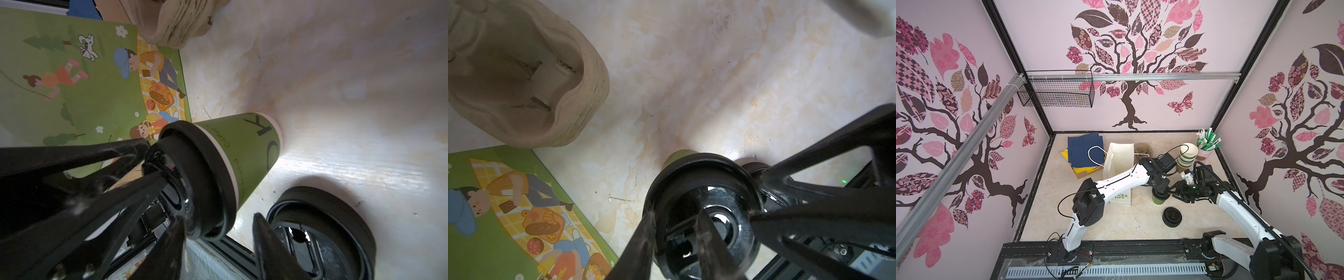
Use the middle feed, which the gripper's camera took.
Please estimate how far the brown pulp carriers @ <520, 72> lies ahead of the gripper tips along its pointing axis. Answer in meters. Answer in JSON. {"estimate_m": 0.106}
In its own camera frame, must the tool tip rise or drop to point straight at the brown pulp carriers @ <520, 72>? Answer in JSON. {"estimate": "up"}
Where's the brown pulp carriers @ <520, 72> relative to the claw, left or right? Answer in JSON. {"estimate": "left"}
